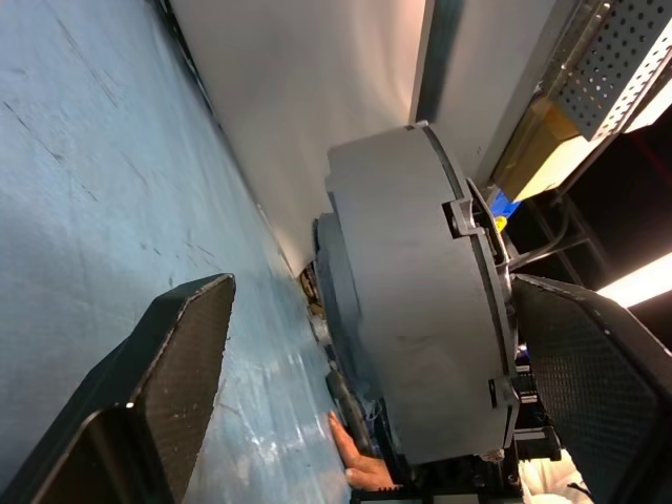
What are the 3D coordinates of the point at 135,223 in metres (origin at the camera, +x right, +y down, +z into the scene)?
(-0.092, -0.015, 0.188)

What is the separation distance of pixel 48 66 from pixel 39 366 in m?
0.125

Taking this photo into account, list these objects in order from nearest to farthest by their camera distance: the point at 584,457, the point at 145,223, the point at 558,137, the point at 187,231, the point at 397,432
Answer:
the point at 584,457 → the point at 397,432 → the point at 145,223 → the point at 187,231 → the point at 558,137

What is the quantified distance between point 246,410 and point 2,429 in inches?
7.05

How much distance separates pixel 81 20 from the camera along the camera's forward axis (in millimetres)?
213

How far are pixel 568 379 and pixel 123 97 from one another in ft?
0.848

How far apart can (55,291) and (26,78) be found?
8.0 cm

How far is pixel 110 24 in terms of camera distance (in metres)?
0.268

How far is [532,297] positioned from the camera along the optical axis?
84 millimetres

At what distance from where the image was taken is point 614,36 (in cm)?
50.8

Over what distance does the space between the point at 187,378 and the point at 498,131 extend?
0.752 metres

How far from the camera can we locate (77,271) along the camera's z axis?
0.127m

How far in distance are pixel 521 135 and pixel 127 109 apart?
68.7 centimetres

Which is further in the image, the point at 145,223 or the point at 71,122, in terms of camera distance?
the point at 145,223

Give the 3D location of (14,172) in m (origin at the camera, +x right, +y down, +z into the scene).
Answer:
(-0.090, -0.023, 0.114)

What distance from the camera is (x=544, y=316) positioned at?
0.085 meters

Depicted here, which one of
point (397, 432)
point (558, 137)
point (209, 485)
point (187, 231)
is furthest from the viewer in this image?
point (558, 137)

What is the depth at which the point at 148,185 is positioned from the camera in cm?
22.4

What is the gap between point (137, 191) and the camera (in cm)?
20.3

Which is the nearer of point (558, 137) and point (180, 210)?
point (180, 210)

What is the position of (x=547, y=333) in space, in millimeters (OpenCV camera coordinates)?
(43, 16, 85)

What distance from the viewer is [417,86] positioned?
2.432 feet

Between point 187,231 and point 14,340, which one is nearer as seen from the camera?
point 14,340
